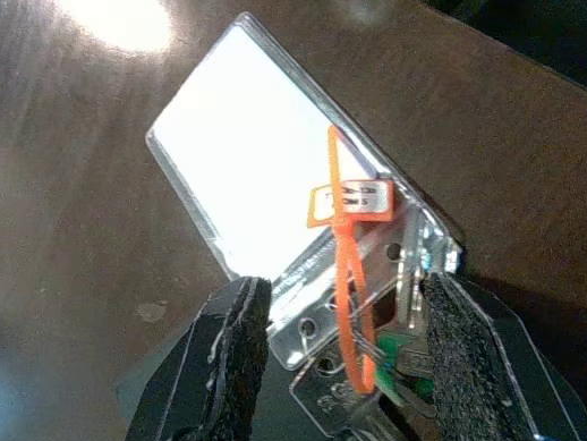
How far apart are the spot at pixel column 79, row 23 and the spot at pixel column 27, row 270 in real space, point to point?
around 122 millimeters
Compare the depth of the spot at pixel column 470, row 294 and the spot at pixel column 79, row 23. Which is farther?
the spot at pixel column 79, row 23
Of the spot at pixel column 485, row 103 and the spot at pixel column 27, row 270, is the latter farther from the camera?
yes
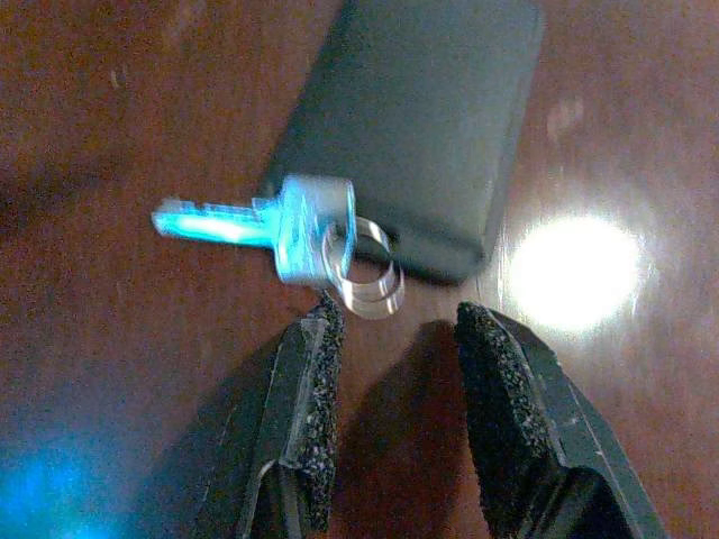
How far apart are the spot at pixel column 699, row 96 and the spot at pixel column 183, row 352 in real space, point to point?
around 170 millimeters
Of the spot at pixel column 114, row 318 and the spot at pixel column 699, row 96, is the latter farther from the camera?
yes
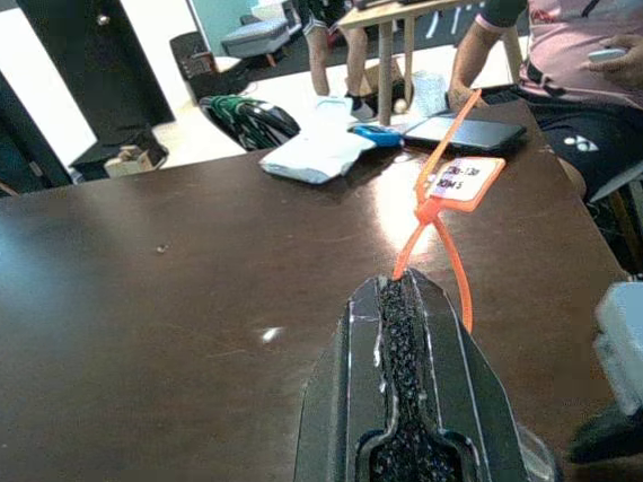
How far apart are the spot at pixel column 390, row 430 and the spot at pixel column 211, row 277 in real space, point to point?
around 437 millimeters
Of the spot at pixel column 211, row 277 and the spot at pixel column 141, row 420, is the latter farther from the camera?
no
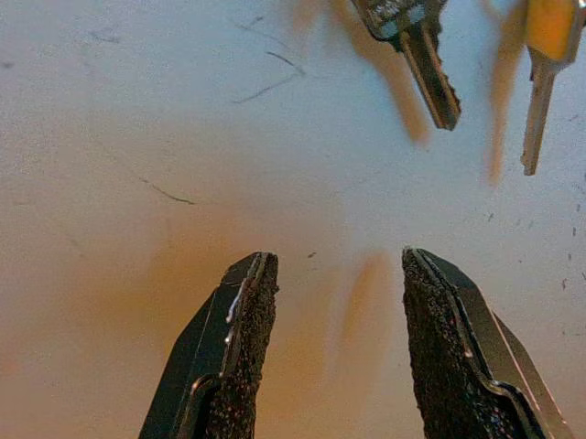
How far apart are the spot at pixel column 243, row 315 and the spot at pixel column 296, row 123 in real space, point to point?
around 54 millimeters
